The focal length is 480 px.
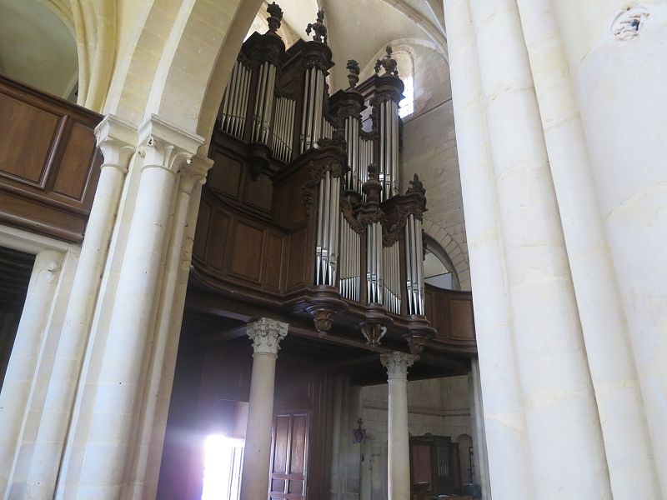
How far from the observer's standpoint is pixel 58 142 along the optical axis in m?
4.02

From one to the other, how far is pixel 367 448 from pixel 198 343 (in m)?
4.52

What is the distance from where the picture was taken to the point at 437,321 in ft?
26.8

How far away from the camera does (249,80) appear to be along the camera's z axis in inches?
305

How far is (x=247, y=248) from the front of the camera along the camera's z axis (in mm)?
5855

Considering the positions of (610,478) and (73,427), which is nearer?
(610,478)

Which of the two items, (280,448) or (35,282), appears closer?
(35,282)

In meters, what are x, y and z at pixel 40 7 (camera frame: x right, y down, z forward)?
(-4.18, -3.46, 6.91)

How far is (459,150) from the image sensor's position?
69.8 inches

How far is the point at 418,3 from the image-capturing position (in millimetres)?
9891

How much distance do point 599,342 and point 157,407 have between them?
10.9 feet

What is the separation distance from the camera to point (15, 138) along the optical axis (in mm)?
3836

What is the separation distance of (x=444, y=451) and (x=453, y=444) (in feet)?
1.07

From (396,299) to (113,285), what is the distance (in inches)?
171

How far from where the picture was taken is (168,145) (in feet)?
13.1

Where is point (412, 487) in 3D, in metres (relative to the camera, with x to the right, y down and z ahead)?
(1.34, 4.05, 8.23)

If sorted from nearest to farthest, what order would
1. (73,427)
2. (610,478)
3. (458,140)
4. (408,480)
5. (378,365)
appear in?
1. (610,478)
2. (458,140)
3. (73,427)
4. (408,480)
5. (378,365)

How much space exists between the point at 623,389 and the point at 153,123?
12.4 feet

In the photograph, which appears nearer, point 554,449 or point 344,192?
point 554,449

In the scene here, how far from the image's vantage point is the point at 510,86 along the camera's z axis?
1.55 m

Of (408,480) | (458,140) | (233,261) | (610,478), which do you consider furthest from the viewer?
(408,480)

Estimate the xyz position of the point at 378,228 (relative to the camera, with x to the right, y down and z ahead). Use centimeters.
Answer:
(64, -31, 699)

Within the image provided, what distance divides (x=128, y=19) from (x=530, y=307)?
16.5 feet
